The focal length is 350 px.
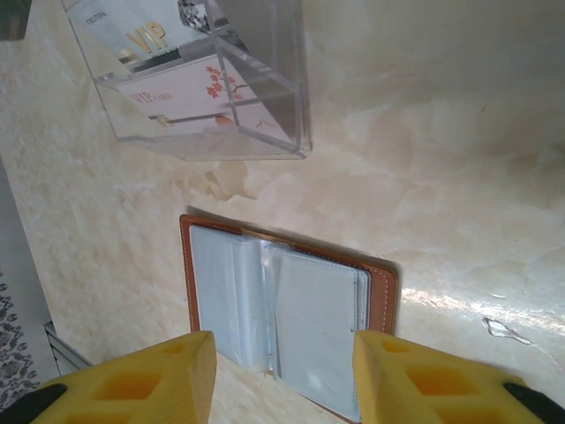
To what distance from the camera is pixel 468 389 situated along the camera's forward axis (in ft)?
0.209

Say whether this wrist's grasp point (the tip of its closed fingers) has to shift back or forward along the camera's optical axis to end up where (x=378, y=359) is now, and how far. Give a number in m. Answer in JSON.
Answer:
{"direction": "back", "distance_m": 0.021}

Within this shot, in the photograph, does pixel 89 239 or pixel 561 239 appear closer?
pixel 561 239

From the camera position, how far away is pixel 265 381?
25.1 cm

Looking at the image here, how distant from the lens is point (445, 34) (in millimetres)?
124

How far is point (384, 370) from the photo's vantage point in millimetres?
68

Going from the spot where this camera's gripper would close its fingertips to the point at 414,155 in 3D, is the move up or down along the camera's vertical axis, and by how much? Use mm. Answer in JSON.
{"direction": "up", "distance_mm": 60}

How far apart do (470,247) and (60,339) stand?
689 millimetres

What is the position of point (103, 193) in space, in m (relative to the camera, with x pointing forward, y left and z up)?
(0.337, 0.175, 0.022)

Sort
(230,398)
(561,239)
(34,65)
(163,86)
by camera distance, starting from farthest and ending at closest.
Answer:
(34,65), (230,398), (163,86), (561,239)

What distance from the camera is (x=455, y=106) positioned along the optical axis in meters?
0.129

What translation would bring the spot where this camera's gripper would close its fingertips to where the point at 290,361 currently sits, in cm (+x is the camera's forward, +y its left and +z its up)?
(11.8, -0.4, -5.4)

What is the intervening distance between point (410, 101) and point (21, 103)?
0.472 meters

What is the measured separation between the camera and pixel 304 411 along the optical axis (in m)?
0.232

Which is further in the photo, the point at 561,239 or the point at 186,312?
the point at 186,312

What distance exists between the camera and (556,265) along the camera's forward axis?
0.400 feet

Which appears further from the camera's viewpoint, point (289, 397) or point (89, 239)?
point (89, 239)

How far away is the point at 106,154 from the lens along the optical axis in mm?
313

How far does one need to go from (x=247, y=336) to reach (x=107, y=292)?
254 mm

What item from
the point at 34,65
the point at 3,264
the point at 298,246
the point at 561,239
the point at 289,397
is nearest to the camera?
the point at 561,239

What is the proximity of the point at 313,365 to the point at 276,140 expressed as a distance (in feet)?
0.425

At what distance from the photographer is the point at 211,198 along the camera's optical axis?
9.19 inches

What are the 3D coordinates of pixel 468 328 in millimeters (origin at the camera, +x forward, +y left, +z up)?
(148, -80, -48)

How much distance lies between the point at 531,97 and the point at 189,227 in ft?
0.672

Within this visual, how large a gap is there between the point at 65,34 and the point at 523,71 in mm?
348

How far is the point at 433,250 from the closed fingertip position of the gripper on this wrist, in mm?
87

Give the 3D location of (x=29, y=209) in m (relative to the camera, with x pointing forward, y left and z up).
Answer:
(0.518, 0.382, 0.009)
